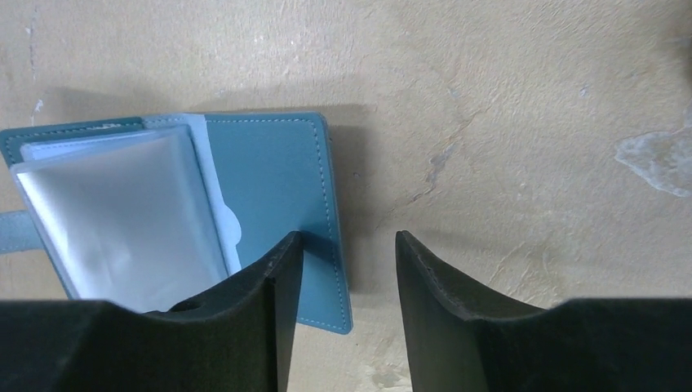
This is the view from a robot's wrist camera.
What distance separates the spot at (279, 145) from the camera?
14.1cm
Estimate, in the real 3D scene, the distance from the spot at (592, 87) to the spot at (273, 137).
11.9cm
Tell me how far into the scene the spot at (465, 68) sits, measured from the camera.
13.3cm
